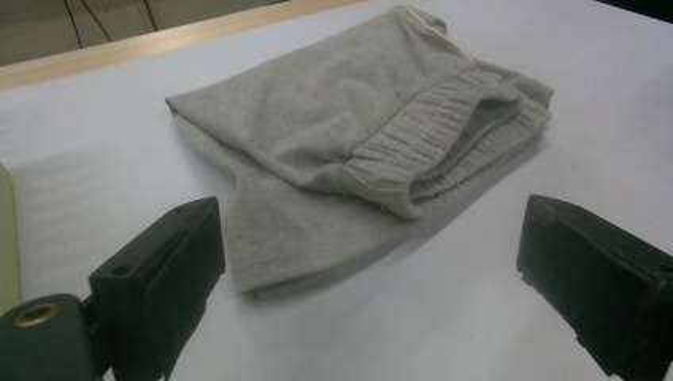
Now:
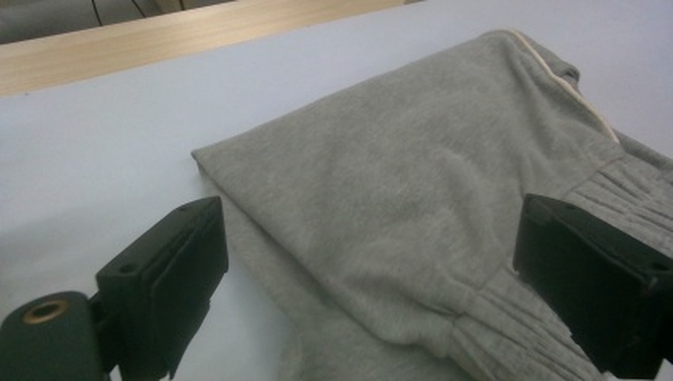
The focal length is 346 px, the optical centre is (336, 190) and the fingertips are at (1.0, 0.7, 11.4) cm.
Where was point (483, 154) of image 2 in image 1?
[375, 78]
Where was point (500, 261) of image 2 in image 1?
[378, 128]
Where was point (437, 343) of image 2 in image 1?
[332, 175]
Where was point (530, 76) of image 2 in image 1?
[413, 30]
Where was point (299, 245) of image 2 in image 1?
[240, 138]
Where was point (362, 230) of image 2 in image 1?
[288, 132]
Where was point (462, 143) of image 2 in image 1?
[361, 74]
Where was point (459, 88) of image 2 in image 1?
[363, 44]
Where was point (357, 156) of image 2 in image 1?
[286, 91]
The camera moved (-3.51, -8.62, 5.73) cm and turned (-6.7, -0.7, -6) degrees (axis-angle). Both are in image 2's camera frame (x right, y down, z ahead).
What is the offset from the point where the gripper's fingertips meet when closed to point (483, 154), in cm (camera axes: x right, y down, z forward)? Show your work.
Match in image 1: (375, 78)
Lens distortion: small
With the camera's turn undone = (375, 78) rotated by (6.7, 0.7, 6) degrees = (395, 36)
Shift in y = 36 − 154 = -118 px
Pixels from centre = 36 − 190 = -154 px
Depth = (focal length × move down − pixels from centre × move ahead) / shift = (346 × (-8.62) − (-154) × 5.73) / (-118) = (-2982.52 − (-882.42)) / (-118) = -2100.1 / (-118) = 17.8 cm
Right of the camera = (x − centre x) × depth / focal length = (483 − 336) × 17.8 / 346 = 7.6 cm
Down from the camera = (y − centre y) × depth / focal length = (154 − 190) × 17.8 / 346 = -1.9 cm
Offset = (right, down, depth) − fingertips = (7.6, -1.9, 17.8) − (1.0, 0.7, 11.4) = (6.6, -2.6, 6.4) cm
Is that point where the fingertips would close? no
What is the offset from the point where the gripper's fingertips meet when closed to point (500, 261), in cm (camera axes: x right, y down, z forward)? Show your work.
Match in image 1: (378, 128)
Lens distortion: small
With the camera's turn undone = (378, 128) rotated by (6.7, 0.7, 6) degrees = (392, 90)
Shift in y = 90 − 261 = -171 px
Pixels from centre = 90 − 190 = -100 px
Depth = (focal length × move down − pixels from centre × move ahead) / shift = (346 × (-8.62) − (-100) × 5.73) / (-171) = (-2982.52 − (-573)) / (-171) = -2409.52 / (-171) = 14.1 cm
Right of the camera = (x − centre x) × depth / focal length = (500 − 336) × 14.1 / 346 = 6.7 cm
Down from the camera = (y − centre y) × depth / focal length = (261 − 190) × 14.1 / 346 = 2.9 cm
Offset = (right, down, depth) − fingertips = (6.7, 2.9, 14.1) − (1.0, 0.7, 11.4) = (5.7, 2.2, 2.7) cm
Is that point where the fingertips would close? no
